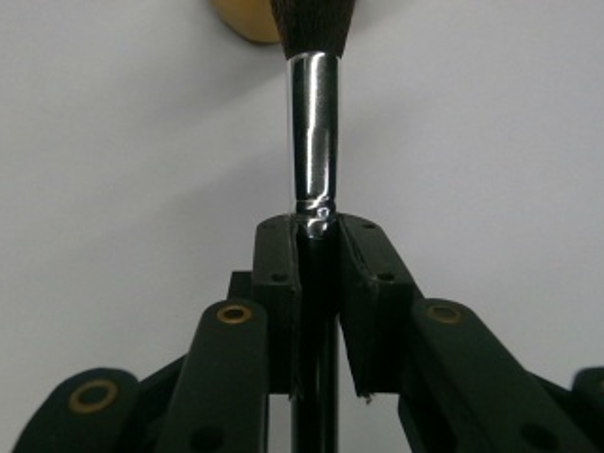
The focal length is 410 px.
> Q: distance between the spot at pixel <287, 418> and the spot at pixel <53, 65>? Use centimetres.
18.4
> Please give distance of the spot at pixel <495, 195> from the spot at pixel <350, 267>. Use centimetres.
12.1
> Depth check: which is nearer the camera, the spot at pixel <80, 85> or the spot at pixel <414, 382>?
spot at pixel <414, 382>
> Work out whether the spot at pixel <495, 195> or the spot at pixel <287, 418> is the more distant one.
spot at pixel <495, 195>
